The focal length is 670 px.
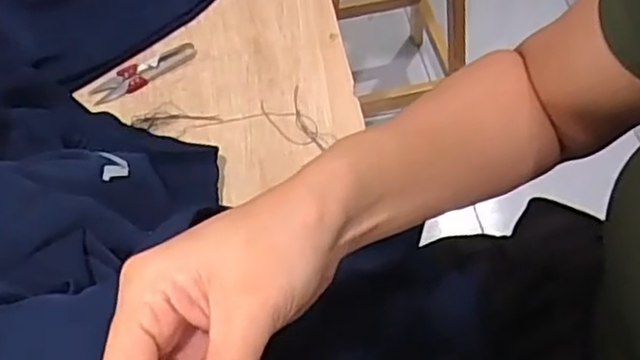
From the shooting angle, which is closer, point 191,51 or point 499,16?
point 191,51

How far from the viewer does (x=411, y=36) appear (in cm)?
156.8

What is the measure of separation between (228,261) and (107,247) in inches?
7.16

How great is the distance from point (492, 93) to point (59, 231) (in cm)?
27.2

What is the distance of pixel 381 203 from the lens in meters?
0.33

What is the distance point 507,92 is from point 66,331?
0.921 feet

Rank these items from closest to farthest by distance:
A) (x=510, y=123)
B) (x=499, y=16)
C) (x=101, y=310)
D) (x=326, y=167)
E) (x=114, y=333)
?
(x=114, y=333), (x=326, y=167), (x=101, y=310), (x=510, y=123), (x=499, y=16)

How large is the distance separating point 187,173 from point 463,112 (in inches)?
9.18

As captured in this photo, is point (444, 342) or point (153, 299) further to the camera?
point (444, 342)

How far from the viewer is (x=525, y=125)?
1.318 ft

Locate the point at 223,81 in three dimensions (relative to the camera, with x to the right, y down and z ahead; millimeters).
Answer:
(-87, -90, 609)

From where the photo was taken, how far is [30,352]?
0.34 m

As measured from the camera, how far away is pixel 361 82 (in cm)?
155.2

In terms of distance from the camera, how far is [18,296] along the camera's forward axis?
365 mm

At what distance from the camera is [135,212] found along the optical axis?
17.45 inches

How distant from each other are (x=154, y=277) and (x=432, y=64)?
137.2 cm

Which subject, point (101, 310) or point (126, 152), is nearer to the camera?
point (101, 310)

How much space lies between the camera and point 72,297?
0.36m

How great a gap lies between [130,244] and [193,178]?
0.12 m

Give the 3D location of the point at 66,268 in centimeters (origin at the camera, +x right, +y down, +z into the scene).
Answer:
(-14.7, 5.1, 38.7)

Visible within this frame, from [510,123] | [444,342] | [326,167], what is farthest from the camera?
[444,342]

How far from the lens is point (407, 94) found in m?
1.32

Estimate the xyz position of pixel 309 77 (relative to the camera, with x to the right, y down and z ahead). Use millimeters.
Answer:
(-10, -94, 614)
